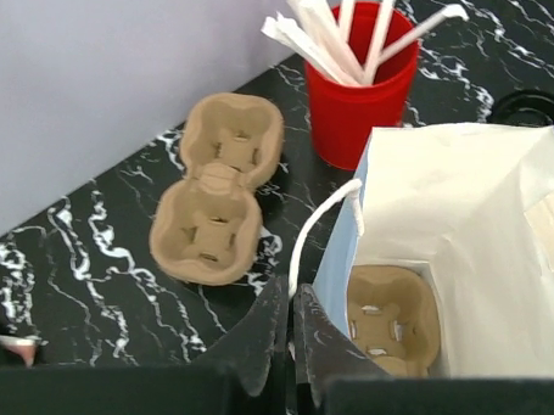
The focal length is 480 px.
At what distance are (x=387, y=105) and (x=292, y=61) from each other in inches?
8.65

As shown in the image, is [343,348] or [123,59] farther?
[123,59]

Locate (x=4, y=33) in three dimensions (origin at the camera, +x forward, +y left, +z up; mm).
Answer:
(401, 221, 141)

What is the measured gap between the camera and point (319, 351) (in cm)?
8.8

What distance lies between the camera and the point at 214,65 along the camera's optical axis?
57.5 cm

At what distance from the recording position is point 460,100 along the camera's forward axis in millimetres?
589

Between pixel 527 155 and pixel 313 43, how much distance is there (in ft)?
0.687

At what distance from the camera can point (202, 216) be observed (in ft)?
1.758

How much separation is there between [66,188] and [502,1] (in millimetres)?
621

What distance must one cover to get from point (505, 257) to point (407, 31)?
246mm

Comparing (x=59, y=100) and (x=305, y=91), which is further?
(x=305, y=91)

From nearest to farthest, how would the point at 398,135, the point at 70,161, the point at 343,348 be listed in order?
1. the point at 343,348
2. the point at 398,135
3. the point at 70,161

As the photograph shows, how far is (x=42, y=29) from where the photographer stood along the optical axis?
1.369ft

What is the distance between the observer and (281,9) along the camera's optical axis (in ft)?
1.868

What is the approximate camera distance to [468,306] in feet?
1.228

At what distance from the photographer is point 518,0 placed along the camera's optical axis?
64.2 cm

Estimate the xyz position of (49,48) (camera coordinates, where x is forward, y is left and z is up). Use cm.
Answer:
(43.3, 20.0, 14.0)

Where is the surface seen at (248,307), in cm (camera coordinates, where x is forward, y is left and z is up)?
(11.4, 0.7, -2.4)

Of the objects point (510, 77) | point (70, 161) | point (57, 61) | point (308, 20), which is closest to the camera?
point (308, 20)

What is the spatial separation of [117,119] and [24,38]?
0.146 meters

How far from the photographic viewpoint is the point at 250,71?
62.0 cm

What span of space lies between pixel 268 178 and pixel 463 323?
0.251m

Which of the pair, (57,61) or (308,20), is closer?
(308,20)
